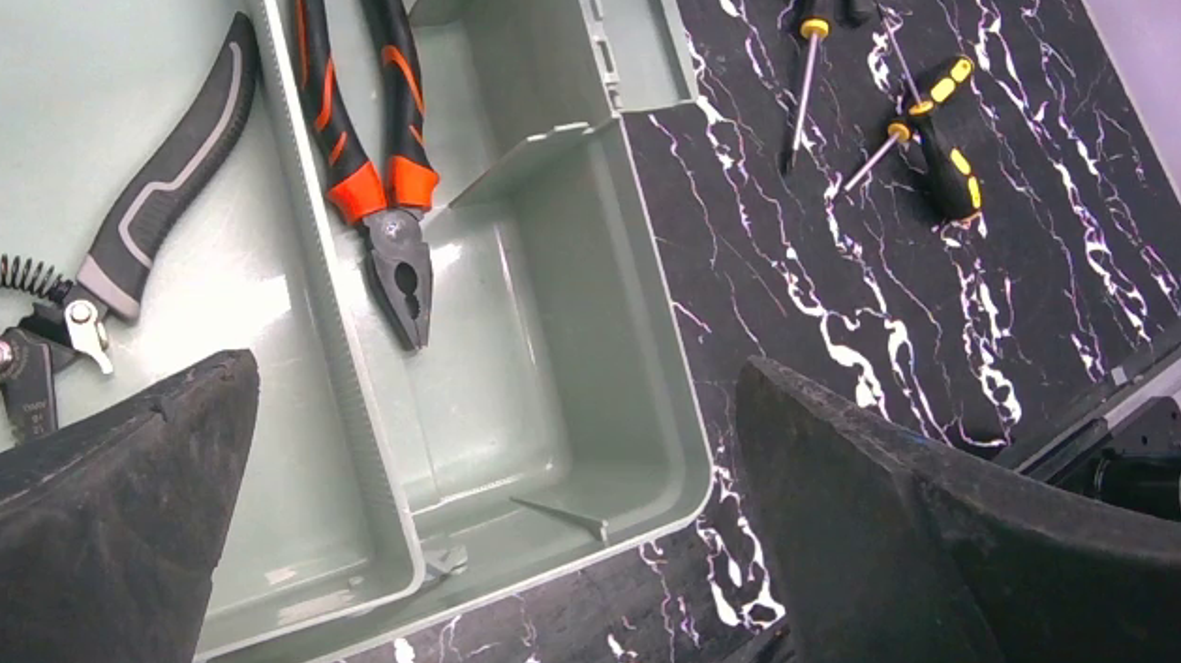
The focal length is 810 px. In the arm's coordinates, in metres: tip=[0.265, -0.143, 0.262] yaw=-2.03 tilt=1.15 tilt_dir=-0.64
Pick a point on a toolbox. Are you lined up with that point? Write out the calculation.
Toolbox: pixel (472, 462)
Going straight down, the gripper lands at: (388, 402)
Error right in the picture ≈ 0.081 m
Error up in the picture ≈ -0.016 m
Picture right, in the arm's axes = (cos(yaw), sin(yaw)) = (cos(-2.03), sin(-2.03)) = (-0.443, -0.896)
Picture up, in the arm's axes = (-sin(yaw), cos(yaw)) = (0.896, -0.443)
Move = error right * picture right + error up * picture up = 0.081 * (-0.443, -0.896) + (-0.016) * (0.896, -0.443) = (-0.050, -0.065) m
Goal = tip + move = (0.265, -0.143) + (-0.050, -0.065) = (0.215, -0.208) m
Length of the move = sqrt((-0.050)^2 + (-0.065)^2) = 0.082 m
Lined up (within 0.02 m)? 0.082 >= 0.02, so no
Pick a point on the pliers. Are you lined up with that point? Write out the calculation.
Pliers: pixel (383, 220)
Going straight down, the gripper lands at: (388, 402)
Error right in the picture ≈ 0.029 m
Error up in the picture ≈ 0.096 m
Picture right, in the arm's axes = (cos(yaw), sin(yaw)) = (cos(-2.03), sin(-2.03)) = (-0.443, -0.896)
Picture up, in the arm's axes = (-sin(yaw), cos(yaw)) = (0.896, -0.443)
Move = error right * picture right + error up * picture up = 0.029 * (-0.443, -0.896) + 0.096 * (0.896, -0.443) = (0.073, -0.069) m
Goal = tip + move = (0.265, -0.143) + (0.073, -0.069) = (0.338, -0.212) m
Length of the move = sqrt(0.073^2 + (-0.069)^2) = 0.100 m
Lined up (within 0.02 m)? 0.100 >= 0.02, so no
